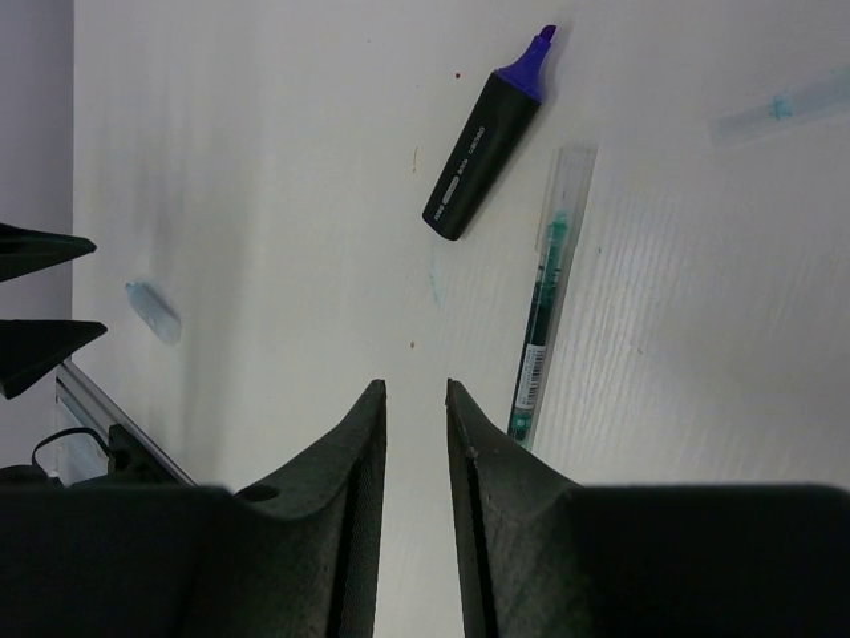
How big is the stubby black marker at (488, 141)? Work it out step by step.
Actual size ≈ 9.7 cm
Opposite edges: (442, 235), (547, 25)
Size in the image = sqrt((547 - 442)^2 + (235 - 25)^2) = 235 px
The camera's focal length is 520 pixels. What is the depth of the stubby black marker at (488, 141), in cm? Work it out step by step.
Distance from the camera = focal length * actual size / size in the image = 520 * 9.7 / 235 = 21.5 cm
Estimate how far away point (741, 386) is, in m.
0.18
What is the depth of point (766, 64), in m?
0.17
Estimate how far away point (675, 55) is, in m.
0.19
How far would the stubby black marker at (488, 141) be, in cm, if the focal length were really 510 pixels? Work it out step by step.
Distance from the camera = focal length * actual size / size in the image = 510 * 9.7 / 235 = 21.1 cm
